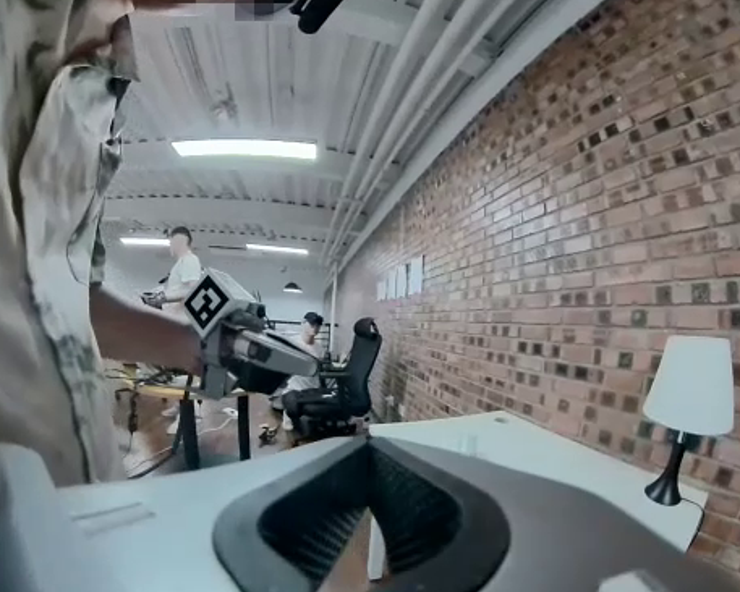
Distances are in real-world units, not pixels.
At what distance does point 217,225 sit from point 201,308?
4916 millimetres

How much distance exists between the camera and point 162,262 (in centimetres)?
413.6

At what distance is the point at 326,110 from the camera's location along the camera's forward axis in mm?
1952

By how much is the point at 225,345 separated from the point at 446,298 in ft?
4.50

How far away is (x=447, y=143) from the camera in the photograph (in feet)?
5.07

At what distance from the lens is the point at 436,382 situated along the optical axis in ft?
4.80

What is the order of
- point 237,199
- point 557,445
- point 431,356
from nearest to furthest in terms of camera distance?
1. point 557,445
2. point 431,356
3. point 237,199

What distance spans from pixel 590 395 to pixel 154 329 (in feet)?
3.41

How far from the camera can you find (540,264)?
831 millimetres

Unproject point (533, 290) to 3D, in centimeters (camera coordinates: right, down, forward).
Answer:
(63.7, -3.1, 85.0)

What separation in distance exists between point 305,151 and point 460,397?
201.7 cm

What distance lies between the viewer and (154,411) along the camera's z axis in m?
1.86

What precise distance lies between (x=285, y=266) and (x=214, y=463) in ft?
12.90

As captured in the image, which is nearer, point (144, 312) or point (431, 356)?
point (144, 312)

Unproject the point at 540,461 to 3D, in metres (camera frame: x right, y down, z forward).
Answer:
(0.466, 0.443, 0.494)

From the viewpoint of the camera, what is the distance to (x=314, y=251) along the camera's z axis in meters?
4.85

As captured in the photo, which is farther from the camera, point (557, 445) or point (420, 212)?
point (420, 212)

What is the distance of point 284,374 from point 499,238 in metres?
1.11

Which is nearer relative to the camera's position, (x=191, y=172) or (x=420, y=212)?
(x=420, y=212)

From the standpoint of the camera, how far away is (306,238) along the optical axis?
4.74 m

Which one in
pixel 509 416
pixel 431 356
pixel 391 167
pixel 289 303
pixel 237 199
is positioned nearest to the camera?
pixel 509 416

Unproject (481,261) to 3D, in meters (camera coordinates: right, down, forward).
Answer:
(0.565, -0.183, 1.174)

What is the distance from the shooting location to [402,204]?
7.795ft
